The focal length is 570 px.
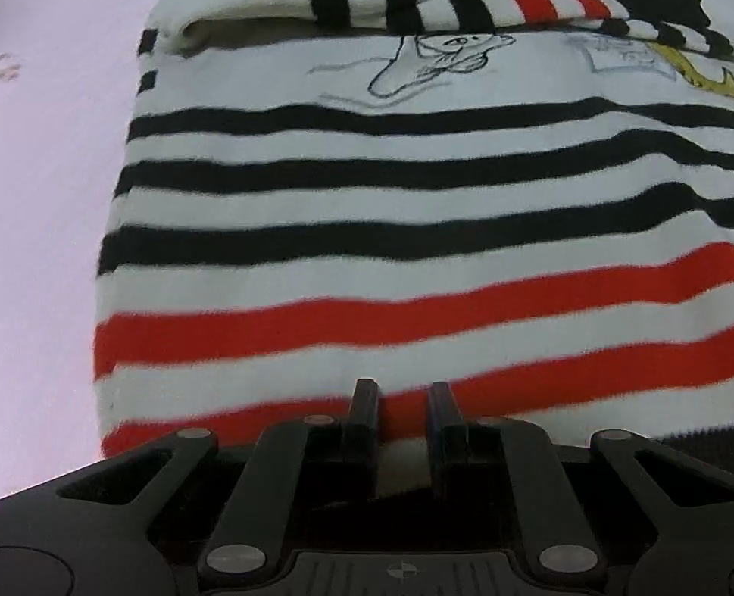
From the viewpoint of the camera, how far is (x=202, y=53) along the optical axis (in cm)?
25.0

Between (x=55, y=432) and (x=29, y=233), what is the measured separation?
8.4cm

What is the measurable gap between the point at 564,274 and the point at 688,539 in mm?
140

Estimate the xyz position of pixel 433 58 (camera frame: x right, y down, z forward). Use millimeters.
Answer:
(32, -119, 264)

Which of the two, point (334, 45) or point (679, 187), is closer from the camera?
point (679, 187)

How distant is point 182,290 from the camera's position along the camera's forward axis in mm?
177

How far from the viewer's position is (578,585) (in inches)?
2.29

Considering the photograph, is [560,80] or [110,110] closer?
[110,110]

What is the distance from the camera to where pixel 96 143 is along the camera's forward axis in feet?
0.716

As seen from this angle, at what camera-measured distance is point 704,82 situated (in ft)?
0.880

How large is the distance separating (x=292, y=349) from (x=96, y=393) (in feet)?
0.205

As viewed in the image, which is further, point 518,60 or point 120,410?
point 518,60

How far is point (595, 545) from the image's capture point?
2.49 inches

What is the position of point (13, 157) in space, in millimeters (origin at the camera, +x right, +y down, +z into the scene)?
(-160, -60, 213)

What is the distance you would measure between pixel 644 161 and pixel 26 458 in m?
0.256

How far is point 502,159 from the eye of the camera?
0.224 metres

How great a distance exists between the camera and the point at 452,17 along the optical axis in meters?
0.271

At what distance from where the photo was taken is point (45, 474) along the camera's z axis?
144mm

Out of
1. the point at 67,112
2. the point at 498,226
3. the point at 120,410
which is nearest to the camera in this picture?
the point at 120,410

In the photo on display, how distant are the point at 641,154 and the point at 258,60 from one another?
0.593ft

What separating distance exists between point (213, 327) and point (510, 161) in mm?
135

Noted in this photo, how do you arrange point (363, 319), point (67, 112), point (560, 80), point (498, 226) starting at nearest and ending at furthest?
point (363, 319) → point (498, 226) → point (67, 112) → point (560, 80)

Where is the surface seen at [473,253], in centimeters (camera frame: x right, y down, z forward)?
(3.7, -1.5, 19.5)
